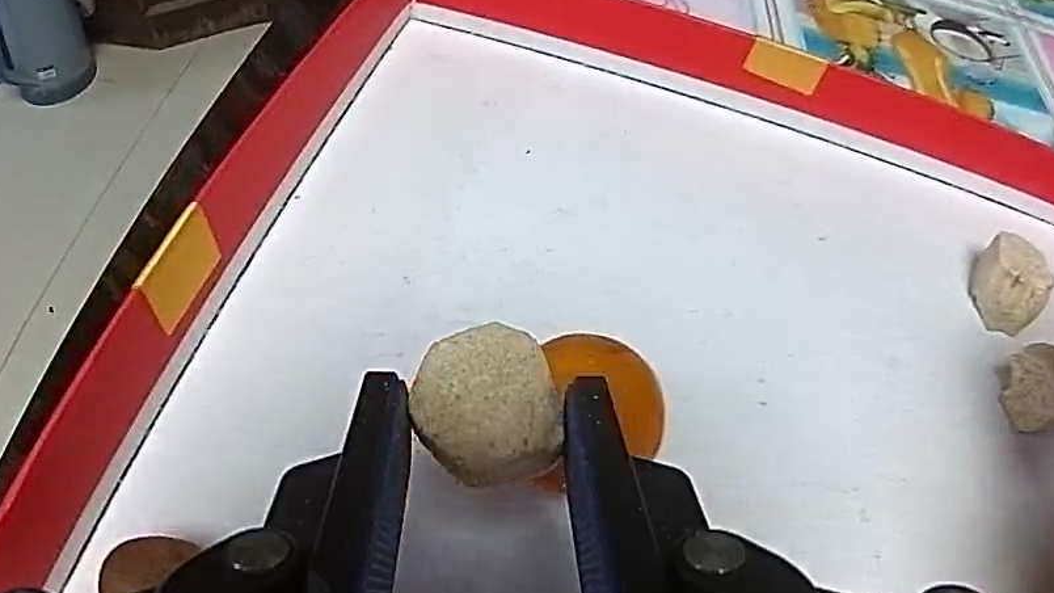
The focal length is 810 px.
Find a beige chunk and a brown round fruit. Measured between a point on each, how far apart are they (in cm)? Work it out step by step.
Beige chunk: at (483, 404), depth: about 11.6 cm
Brown round fruit: at (140, 564), depth: about 11.5 cm
Difference across the image: about 6.4 cm
Depth difference = 11.6 - 11.5 = 0.1 cm
Total distance = sqrt(difference across the image^2 + depth difference^2) = sqrt(6.4^2 + 0.1^2) = 6.4 cm
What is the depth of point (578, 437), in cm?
10.4
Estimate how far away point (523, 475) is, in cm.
11.9
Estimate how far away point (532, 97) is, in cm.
23.5
